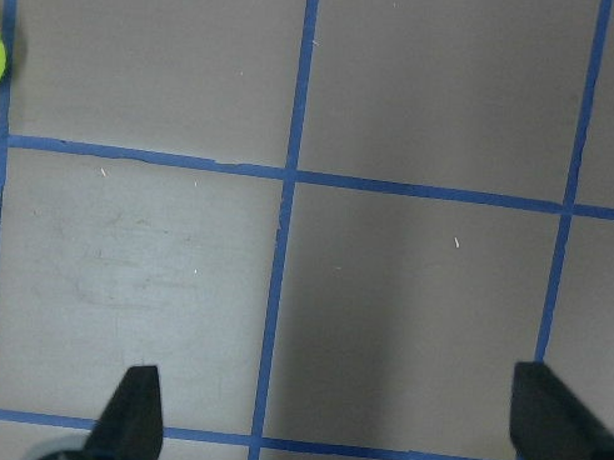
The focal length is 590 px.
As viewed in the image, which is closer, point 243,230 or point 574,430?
point 574,430

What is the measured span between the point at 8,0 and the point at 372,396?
44.4 centimetres

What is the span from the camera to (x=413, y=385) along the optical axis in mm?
511

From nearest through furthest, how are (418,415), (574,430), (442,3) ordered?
1. (574,430)
2. (442,3)
3. (418,415)

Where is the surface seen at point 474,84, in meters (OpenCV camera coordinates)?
(0.138, -0.120, 0.488)

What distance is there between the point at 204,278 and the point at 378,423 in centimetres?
19.8

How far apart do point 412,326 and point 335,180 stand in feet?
0.47

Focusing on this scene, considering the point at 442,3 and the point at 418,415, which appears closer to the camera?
the point at 442,3

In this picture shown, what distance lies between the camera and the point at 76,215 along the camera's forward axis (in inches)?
18.92

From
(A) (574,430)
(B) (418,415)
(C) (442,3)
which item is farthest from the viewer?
(B) (418,415)

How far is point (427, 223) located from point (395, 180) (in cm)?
4.5

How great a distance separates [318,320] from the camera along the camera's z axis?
501 millimetres

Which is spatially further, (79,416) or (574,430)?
(79,416)

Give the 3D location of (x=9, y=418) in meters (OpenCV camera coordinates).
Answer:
(-0.257, 0.163, 0.496)

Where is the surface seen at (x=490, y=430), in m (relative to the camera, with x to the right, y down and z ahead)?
(0.163, 0.178, 0.520)

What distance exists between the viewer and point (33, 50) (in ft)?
1.53

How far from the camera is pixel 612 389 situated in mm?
522

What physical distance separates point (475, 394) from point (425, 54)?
29.5cm

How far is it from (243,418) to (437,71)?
13.25 inches

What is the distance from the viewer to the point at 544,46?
19.23 inches

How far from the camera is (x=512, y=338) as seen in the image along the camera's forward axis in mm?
512

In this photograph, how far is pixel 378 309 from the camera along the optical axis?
1.649ft

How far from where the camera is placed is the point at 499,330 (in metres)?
0.51
